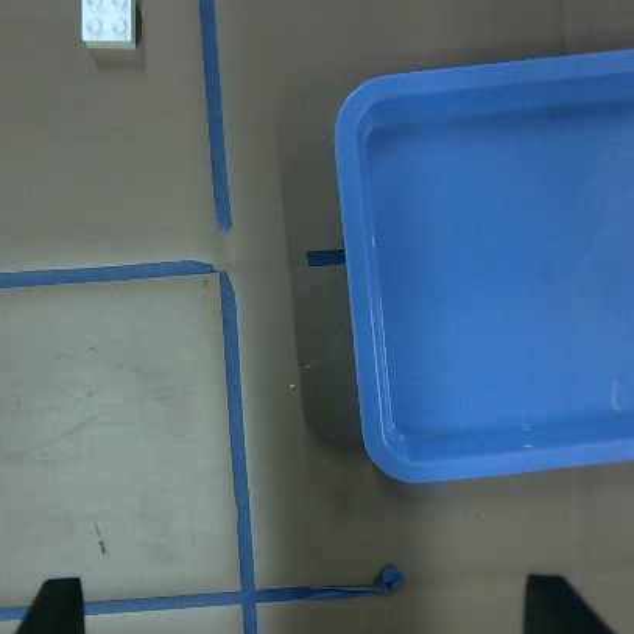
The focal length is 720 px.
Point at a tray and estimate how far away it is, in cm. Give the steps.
Pixel: (544, 212)
Endpoints: (537, 60), (575, 465)
Size in pixels = √((575 - 537)² + (465 - 60)²) = 407 px
True size ≈ 26.6 cm
Depth = focal length × true size / size in pixels = 720 × 26.6 / 407 = 47.1 cm
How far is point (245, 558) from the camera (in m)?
0.518
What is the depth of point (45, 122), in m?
0.488
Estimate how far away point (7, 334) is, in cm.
50.1
